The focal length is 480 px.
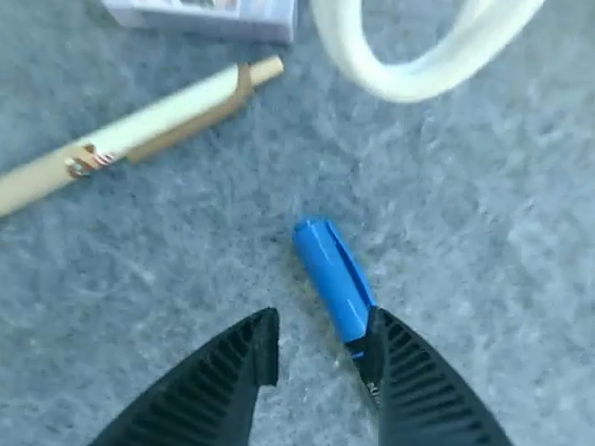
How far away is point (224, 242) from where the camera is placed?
0.160 m

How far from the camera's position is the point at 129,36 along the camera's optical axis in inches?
6.52

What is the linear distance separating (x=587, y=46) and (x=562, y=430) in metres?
0.132

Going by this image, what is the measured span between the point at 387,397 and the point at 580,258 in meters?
0.107

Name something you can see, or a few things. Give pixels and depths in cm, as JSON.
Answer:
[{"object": "blue marker", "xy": [330, 268], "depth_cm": 15.1}]

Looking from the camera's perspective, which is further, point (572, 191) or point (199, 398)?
point (572, 191)

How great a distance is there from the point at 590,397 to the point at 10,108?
216mm

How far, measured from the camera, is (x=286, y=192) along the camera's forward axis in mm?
162

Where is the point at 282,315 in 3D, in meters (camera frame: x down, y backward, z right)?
(0.031, -0.159, -0.005)

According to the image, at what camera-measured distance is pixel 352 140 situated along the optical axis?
0.163 m

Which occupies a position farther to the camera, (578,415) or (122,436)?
(578,415)

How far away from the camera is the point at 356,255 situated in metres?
0.160

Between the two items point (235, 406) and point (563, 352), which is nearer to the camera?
point (235, 406)

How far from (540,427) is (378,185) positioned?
3.83 inches

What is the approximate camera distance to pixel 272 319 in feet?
0.404

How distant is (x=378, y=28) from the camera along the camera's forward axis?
0.166m

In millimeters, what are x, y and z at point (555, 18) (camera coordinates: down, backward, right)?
(-72, -166, 90)

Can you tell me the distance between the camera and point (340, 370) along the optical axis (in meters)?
0.157
